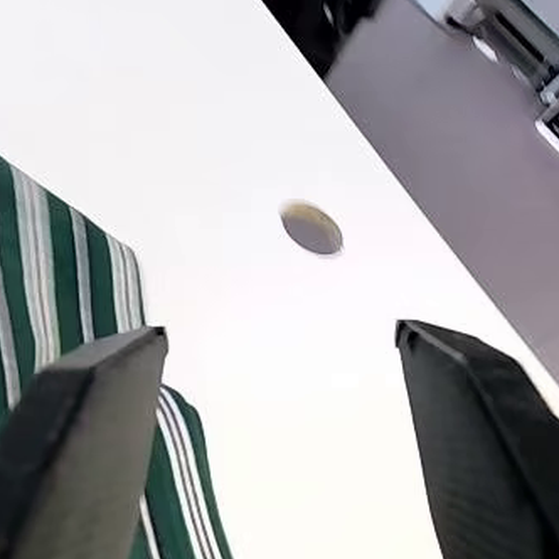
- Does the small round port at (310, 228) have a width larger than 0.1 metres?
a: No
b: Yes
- a
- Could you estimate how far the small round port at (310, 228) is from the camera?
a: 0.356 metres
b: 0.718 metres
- a
